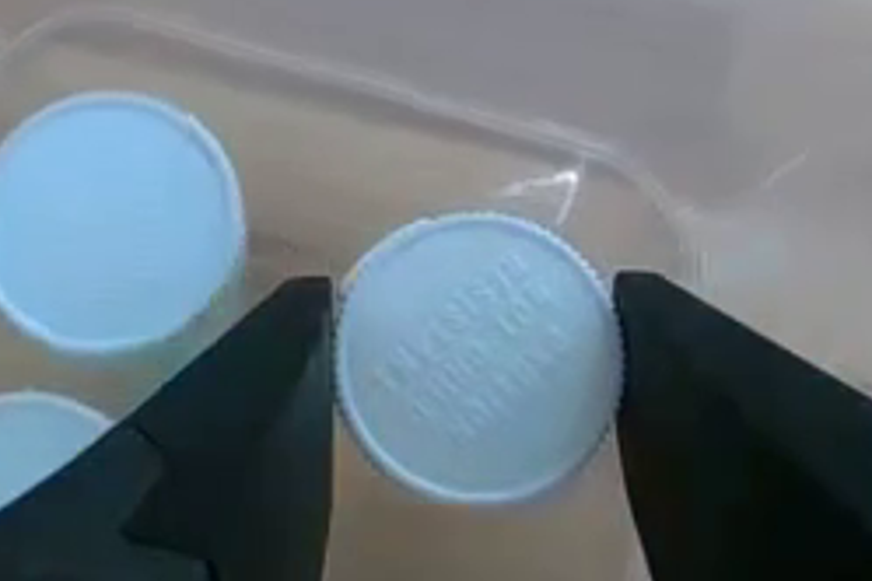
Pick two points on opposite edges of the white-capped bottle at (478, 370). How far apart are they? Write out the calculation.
Real size ≈ 2.5 cm
Edges: (478, 211), (478, 502)
Size in the image = 502 - 211 = 291 px
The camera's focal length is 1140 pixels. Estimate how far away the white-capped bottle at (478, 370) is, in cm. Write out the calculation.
Distance = focal length · real size / size in the image = 1140 · 2.5 / 291 = 9.8 cm
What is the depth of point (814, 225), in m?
0.189
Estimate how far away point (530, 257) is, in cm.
10.3
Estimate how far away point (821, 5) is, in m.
0.202
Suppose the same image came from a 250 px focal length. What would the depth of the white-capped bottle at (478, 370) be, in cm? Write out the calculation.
Distance = focal length · real size / size in the image = 250 · 2.5 / 291 = 2.1 cm
